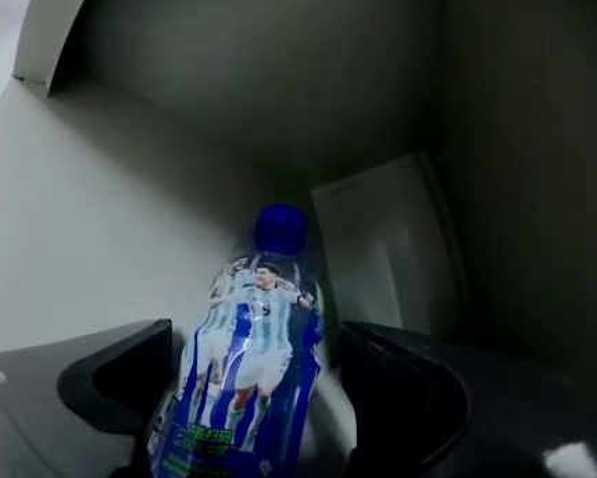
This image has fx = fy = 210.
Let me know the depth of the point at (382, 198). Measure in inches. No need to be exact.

about 14 inches

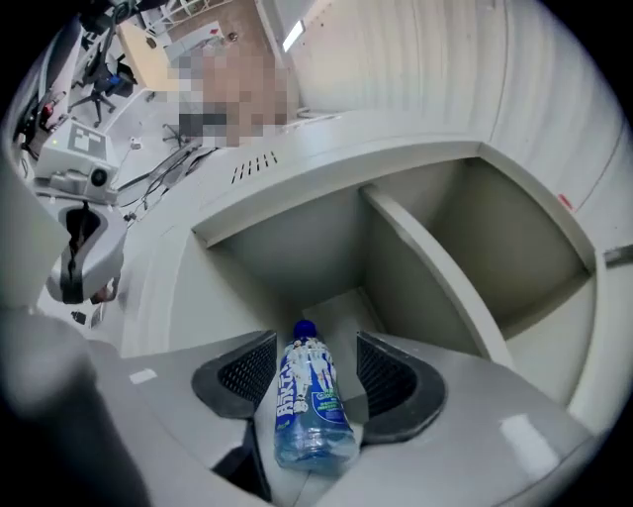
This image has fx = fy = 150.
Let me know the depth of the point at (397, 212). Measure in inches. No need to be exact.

about 6 inches

